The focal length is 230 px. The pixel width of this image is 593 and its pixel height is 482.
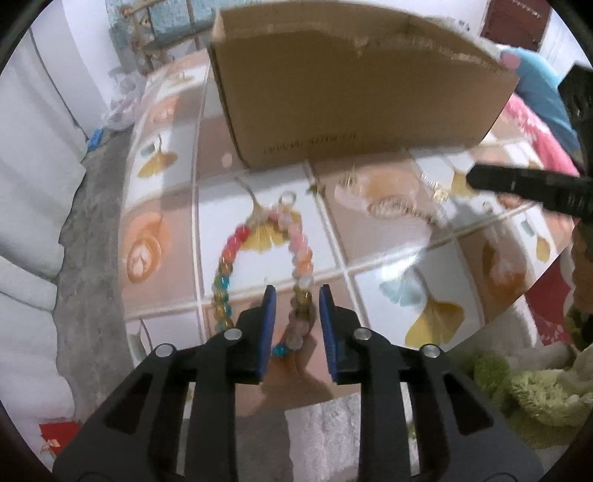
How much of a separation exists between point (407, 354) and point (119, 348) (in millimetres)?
871

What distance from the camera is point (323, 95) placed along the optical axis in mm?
142

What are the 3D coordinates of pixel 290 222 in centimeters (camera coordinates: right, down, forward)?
(-0.6, -1.1, 16.5)

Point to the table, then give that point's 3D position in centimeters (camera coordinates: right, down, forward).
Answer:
(388,267), at (6.3, 2.1, 15.0)

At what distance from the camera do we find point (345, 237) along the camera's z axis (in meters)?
0.159

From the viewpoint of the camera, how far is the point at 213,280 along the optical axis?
14.7 cm

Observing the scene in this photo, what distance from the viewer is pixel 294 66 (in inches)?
4.54

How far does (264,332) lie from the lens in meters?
0.083

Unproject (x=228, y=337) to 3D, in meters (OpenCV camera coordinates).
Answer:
(-0.026, 0.037, 0.076)

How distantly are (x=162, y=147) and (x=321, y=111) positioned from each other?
0.175 metres

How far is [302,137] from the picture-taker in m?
0.176

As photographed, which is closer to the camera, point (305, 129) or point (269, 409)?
point (269, 409)

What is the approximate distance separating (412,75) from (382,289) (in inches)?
6.56

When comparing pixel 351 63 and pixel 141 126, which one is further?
pixel 141 126

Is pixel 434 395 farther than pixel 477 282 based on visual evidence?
No

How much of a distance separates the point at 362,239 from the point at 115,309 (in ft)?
2.770

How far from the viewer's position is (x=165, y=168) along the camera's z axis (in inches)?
7.51

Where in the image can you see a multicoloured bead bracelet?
[229, 260]

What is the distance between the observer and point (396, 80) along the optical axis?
134 mm
